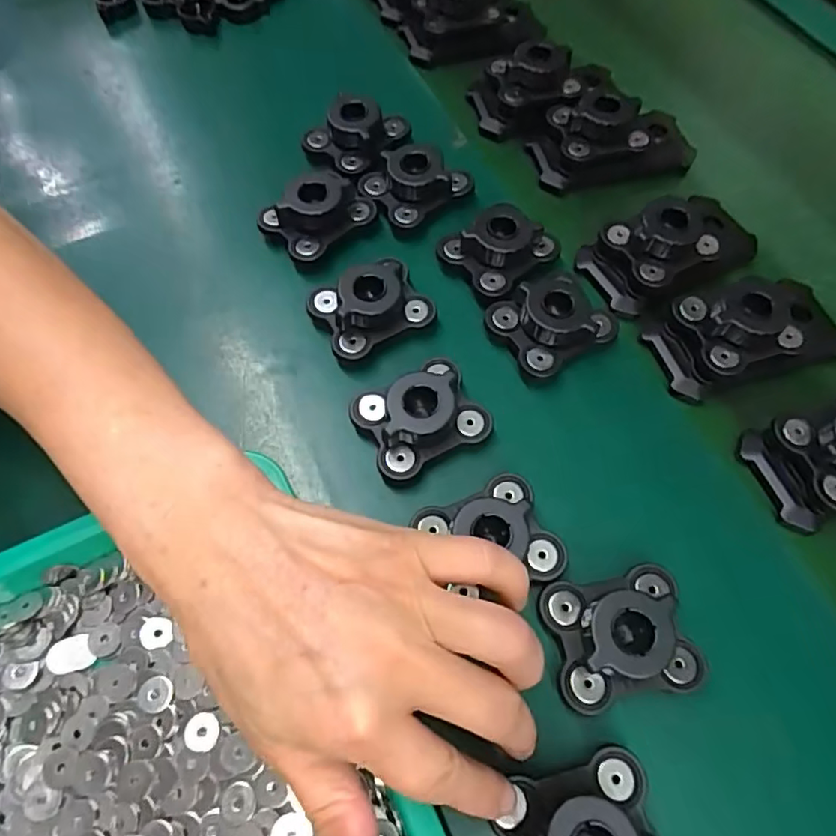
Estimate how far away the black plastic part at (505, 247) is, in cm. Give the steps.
Opposite edges: (466, 281), (541, 226)
Real size ≈ 5.2 cm
Size in pixels = sqrt((541 - 466)^2 + (281 - 226)^2) = 93 px
Focal length ≈ 570 px
Distance = focal length * real size / size in pixels = 570 * 5.2 / 93 = 31.9 cm
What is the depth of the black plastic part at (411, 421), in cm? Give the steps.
Opposite edges: (379, 472), (487, 412)
Real size ≈ 6.0 cm
Size in pixels = sqrt((487 - 379)^2 + (472 - 412)^2) = 124 px
Distance = focal length * real size / size in pixels = 570 * 6.0 / 124 = 27.6 cm
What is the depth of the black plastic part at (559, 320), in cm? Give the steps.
Opposite edges: (522, 375), (611, 314)
Real size ≈ 5.7 cm
Size in pixels = sqrt((611 - 522)^2 + (375 - 314)^2) = 108 px
Distance = focal length * real size / size in pixels = 570 * 5.7 / 108 = 30.1 cm
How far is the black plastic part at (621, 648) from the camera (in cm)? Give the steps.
Opposite edges: (558, 690), (699, 653)
Real size ≈ 5.9 cm
Size in pixels = sqrt((699 - 558)^2 + (690 - 653)^2) = 146 px
Distance = focal length * real size / size in pixels = 570 * 5.9 / 146 = 23.0 cm
